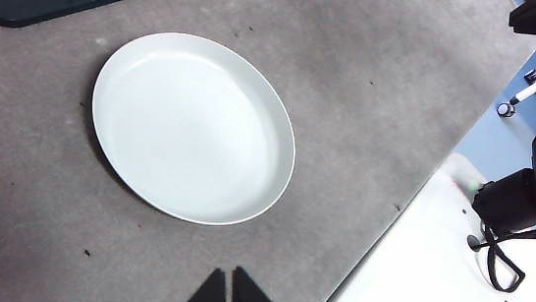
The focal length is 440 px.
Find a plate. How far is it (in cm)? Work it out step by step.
Position in the image: (194, 131)
Endpoints: (116, 51), (270, 206)
Apparent span = √((270 - 116)² + (206 - 51)²) = 218 px
True span ≈ 18.7 cm
Distance = focal length · true span / apparent span = 440 · 18.7 / 218 = 37.7 cm
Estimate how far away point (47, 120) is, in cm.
34.4
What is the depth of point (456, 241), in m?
0.496
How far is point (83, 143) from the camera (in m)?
0.350
